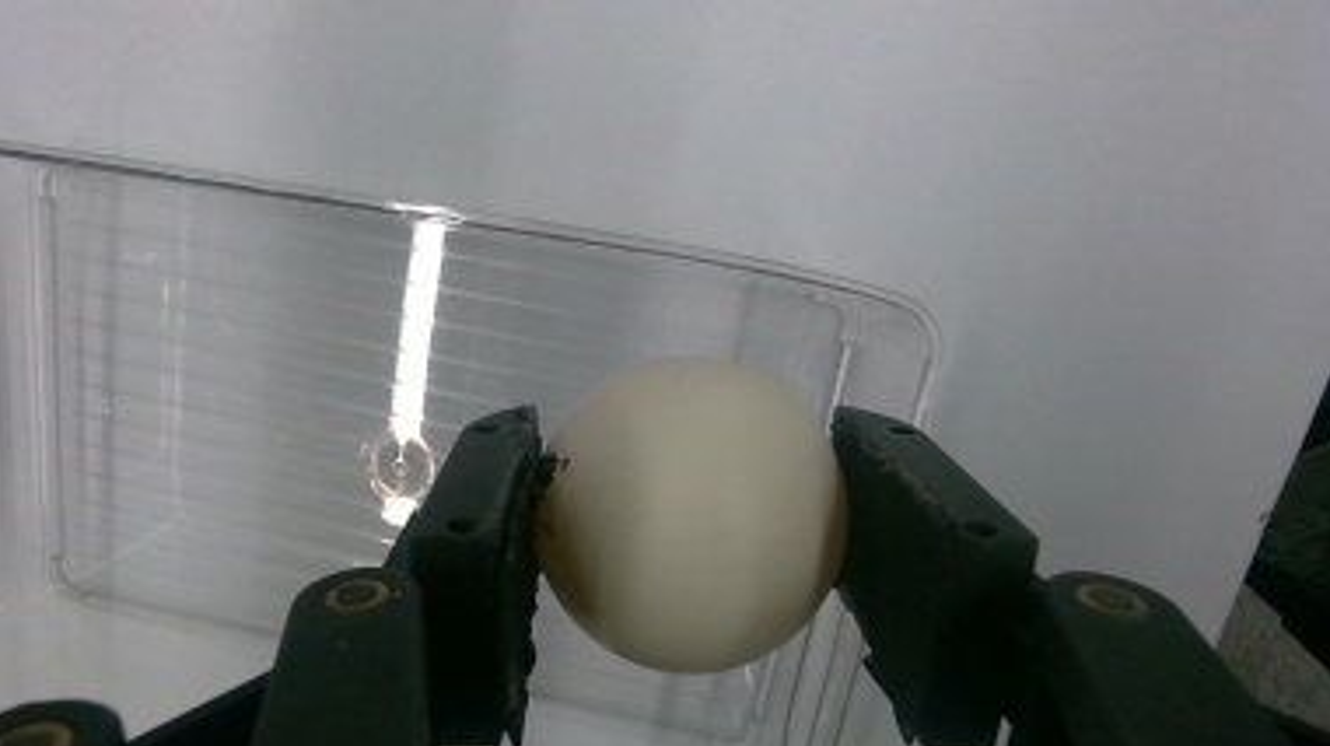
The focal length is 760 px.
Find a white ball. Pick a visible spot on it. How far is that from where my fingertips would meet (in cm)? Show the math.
Where the fingertips would meet: pixel (684, 471), depth: about 11.4 cm
White ball: pixel (694, 499), depth: about 7.6 cm
Forward = object depth - fingertip depth = 7.6 - 11.4 = -3.8 cm
Right of the fingertips: about -0.2 cm
Down from the fingertips: about 0.0 cm
Distance = sqrt(forward^2 + right^2 + down^2) = sqrt((-3.8)^2 + (-0.2)^2 + 0.0^2) = 3.8 cm
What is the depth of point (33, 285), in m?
0.250
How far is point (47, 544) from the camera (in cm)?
27.5
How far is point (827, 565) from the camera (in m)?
0.082
